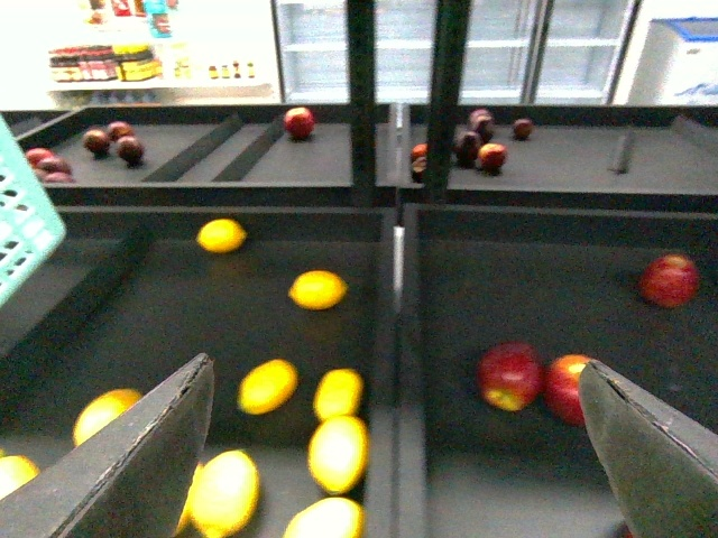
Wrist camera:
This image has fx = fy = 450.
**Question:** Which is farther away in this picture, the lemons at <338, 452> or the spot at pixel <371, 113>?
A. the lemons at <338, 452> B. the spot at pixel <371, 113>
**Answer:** B

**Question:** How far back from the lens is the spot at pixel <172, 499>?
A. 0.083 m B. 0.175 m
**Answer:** A

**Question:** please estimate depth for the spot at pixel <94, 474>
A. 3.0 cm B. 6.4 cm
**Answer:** B

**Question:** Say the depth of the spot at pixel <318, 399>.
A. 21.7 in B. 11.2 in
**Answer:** A

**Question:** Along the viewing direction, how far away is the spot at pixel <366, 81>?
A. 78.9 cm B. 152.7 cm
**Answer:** A

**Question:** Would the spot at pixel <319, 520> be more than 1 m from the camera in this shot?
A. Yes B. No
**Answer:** B

